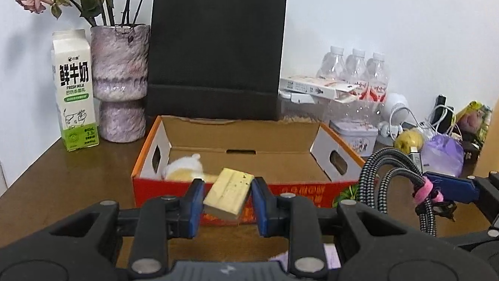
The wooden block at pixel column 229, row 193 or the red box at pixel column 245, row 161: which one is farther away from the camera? red box
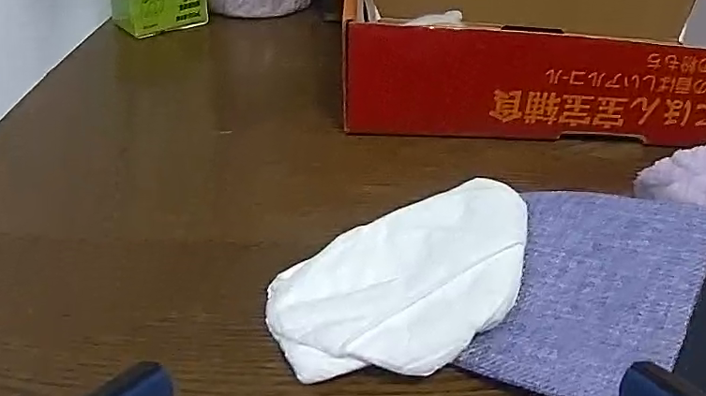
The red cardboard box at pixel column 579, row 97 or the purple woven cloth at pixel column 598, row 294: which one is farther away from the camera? red cardboard box
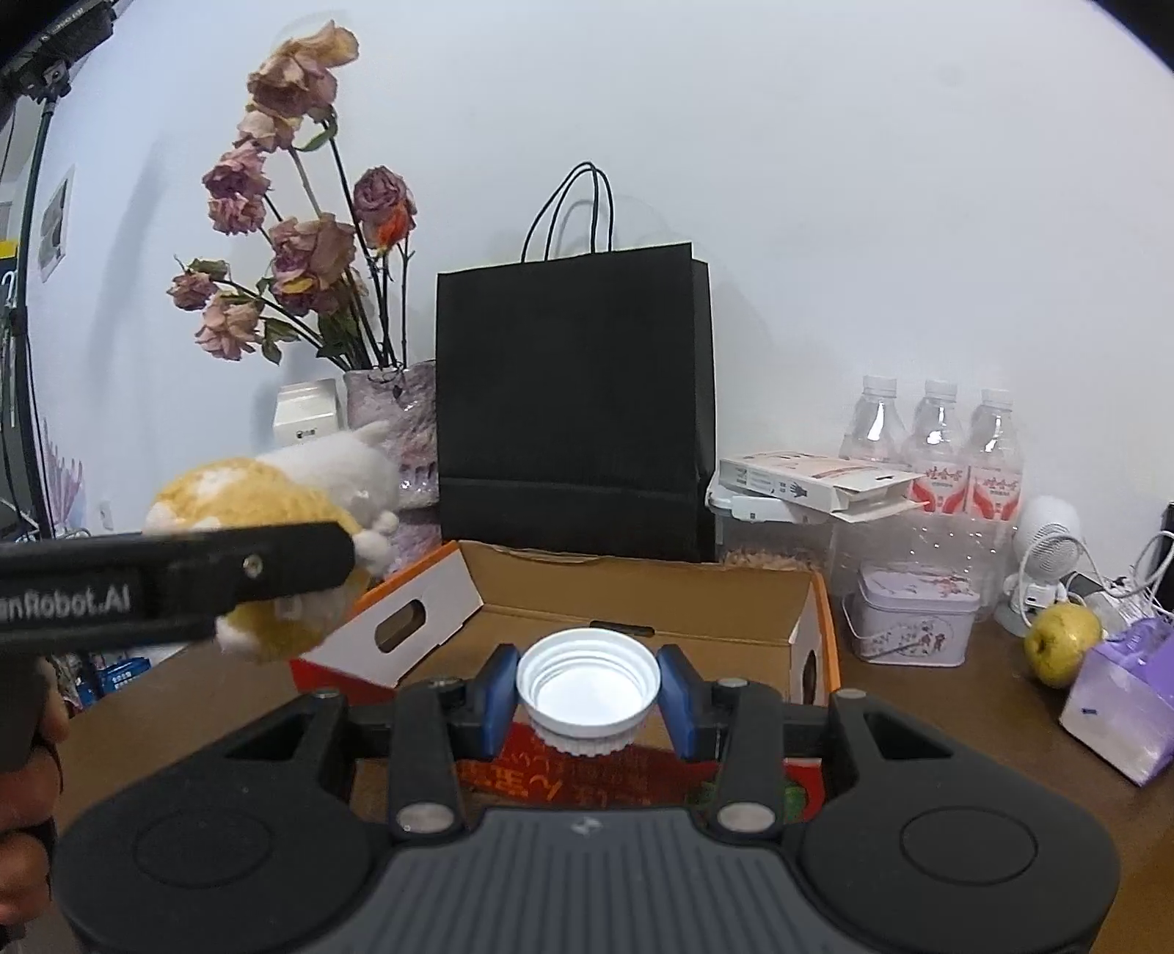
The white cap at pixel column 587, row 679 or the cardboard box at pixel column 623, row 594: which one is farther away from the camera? cardboard box
